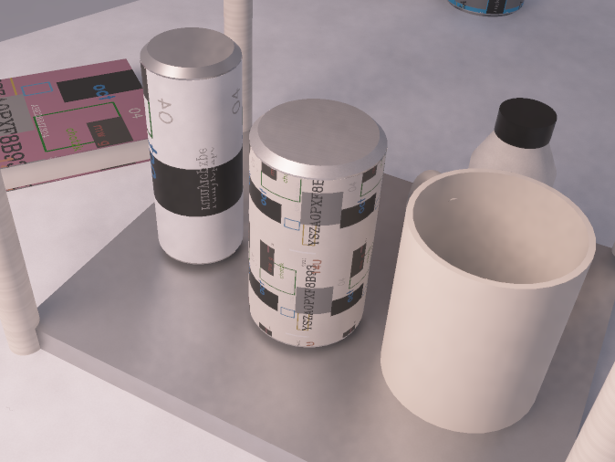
Can you tell how far the mug near (x=472, y=323) is from the camera? Roughly is fine.
Answer:
0.33 m
Quick one: depth of the can near (x=195, y=141)? Roughly is fine.
Answer:
0.39 m
Which one's further back, the surface at (x=433, y=10) or the surface at (x=114, y=78)?
Answer:
The surface at (x=433, y=10)
How far away does the surface at (x=581, y=219) sit from the point where this was shot? Roughly is fine.
Answer:
0.35 m
I need to know which is nearer the camera, the surface at (x=276, y=186) or the surface at (x=602, y=274).
Answer:
The surface at (x=276, y=186)
What depth would a depth sensor at the camera report for the surface at (x=163, y=157)? Roughly is fine.
Answer:
0.41 m
what is distance of the surface at (x=20, y=291) to the camera
Roughly is fine.
Answer:
0.39 m
